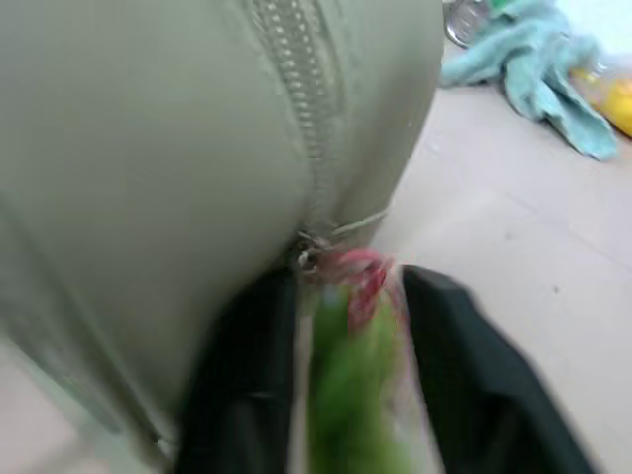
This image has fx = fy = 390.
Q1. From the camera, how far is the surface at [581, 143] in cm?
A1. 32.9 cm

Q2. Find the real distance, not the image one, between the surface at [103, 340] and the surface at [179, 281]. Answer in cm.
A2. 1.6 cm

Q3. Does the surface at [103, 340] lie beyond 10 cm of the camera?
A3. No

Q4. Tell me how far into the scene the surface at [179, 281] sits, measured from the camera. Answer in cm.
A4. 6.5 cm

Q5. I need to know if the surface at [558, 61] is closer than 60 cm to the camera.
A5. Yes

